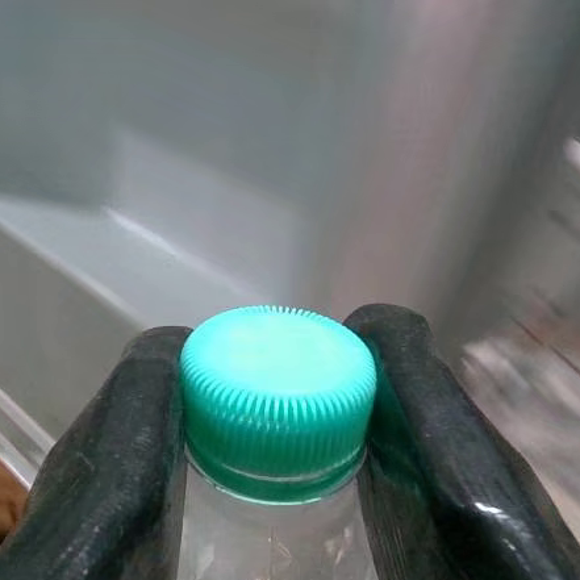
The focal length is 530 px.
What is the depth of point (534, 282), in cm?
23.2
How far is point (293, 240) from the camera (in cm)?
28.9
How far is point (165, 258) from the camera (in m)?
0.351
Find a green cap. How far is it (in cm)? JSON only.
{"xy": [276, 378], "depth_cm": 7.4}
